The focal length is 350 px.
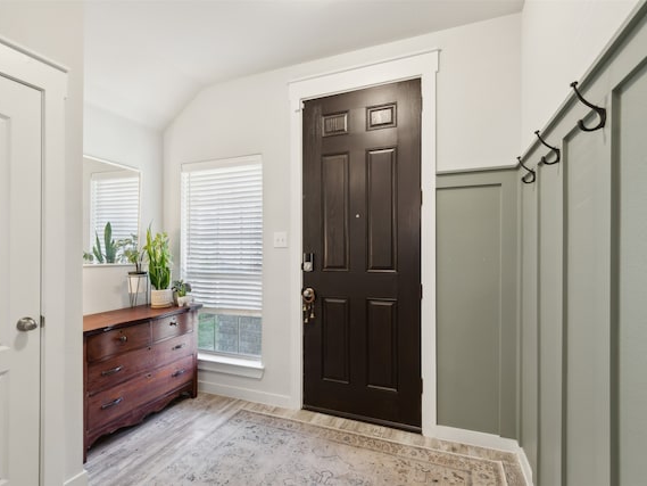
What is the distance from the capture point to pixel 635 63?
0.77 meters

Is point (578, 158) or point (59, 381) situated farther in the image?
point (59, 381)

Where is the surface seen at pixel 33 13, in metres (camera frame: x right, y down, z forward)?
(-1.38, -1.09, 1.64)

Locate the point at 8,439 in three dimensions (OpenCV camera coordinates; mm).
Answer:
(-1411, 880, 1540)

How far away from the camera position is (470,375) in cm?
228

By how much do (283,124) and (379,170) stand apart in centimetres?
90

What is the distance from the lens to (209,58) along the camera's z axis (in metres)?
2.70

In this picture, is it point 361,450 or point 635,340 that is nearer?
point 635,340

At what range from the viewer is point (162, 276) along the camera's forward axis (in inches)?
116

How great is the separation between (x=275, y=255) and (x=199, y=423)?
4.46 feet

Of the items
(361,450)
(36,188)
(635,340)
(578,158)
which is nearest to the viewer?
(635,340)

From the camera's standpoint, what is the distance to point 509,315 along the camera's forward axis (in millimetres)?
2184

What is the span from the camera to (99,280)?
270 centimetres

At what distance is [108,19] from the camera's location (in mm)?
2241

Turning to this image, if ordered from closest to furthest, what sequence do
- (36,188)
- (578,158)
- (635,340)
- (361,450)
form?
(635,340)
(578,158)
(36,188)
(361,450)

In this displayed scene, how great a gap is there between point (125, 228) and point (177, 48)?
58.8 inches

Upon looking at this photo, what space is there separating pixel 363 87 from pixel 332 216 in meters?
0.98

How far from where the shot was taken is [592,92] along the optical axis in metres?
1.02

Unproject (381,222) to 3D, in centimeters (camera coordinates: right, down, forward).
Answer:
(41, -15, 250)

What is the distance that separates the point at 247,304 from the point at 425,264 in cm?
156

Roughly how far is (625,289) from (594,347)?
27cm

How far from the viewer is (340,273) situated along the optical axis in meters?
2.62
